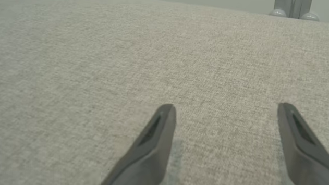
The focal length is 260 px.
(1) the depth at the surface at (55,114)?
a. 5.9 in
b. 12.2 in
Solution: a
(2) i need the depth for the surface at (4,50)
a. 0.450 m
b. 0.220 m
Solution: b
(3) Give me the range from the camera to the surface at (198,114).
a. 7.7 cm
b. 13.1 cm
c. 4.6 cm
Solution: b
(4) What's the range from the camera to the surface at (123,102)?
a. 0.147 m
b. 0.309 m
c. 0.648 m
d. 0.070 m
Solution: a
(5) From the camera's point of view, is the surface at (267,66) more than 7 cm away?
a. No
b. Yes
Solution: b
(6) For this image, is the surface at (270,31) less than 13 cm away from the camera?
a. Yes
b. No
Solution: b
